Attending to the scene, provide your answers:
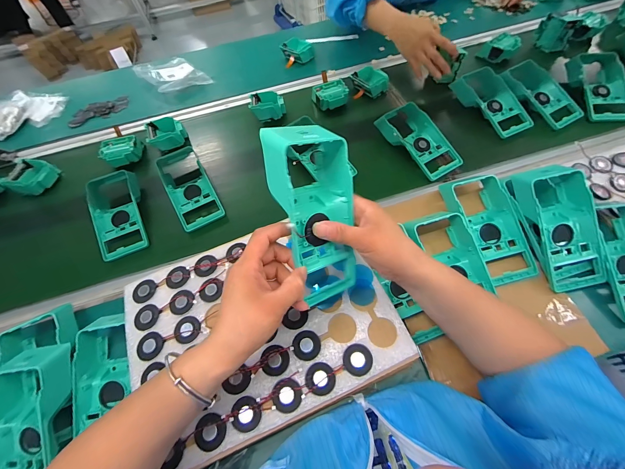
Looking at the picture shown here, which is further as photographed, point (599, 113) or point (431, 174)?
point (599, 113)

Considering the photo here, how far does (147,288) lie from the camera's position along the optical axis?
0.40m

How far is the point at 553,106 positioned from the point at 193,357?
831mm

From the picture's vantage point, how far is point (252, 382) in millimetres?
332

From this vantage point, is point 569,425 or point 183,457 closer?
point 569,425

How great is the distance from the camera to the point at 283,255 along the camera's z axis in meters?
0.30

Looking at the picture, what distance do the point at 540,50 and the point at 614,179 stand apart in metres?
0.50

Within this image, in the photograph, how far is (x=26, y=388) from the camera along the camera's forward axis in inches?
15.60

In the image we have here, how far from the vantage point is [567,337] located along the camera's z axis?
400mm

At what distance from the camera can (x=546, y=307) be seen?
0.43m

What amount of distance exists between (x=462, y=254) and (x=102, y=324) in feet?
1.82

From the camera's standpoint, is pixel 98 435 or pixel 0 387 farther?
pixel 0 387

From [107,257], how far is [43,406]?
0.832 ft

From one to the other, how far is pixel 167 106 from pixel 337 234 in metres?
0.72

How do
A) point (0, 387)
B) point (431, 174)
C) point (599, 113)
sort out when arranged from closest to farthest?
1. point (0, 387)
2. point (431, 174)
3. point (599, 113)

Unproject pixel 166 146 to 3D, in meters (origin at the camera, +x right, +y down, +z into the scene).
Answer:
(-0.340, -0.205, 0.669)

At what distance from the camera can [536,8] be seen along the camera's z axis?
0.91 metres

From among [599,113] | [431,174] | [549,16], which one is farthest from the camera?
[549,16]

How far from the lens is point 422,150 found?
590mm

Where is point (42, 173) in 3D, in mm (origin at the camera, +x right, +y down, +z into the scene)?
(-623, -140, 662)

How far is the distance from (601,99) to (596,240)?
0.42 meters

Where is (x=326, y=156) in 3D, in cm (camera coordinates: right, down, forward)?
(1.6, -8.8, 32.4)

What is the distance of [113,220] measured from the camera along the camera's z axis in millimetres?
561
